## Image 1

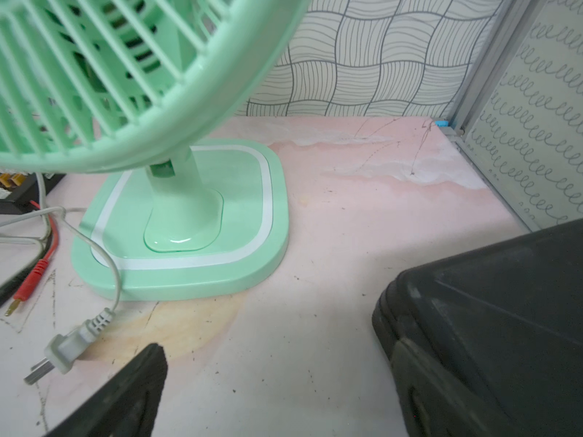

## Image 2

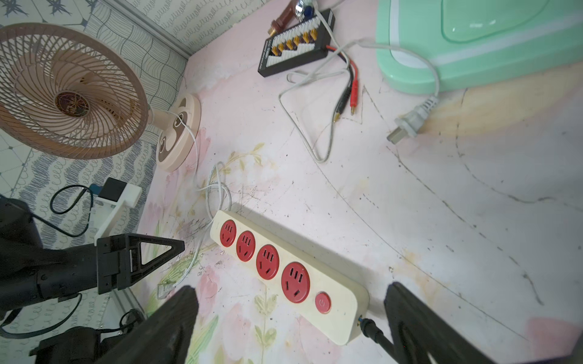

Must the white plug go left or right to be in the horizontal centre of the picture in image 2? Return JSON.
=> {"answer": "left"}
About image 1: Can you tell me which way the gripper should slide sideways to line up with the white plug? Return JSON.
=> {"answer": "left"}
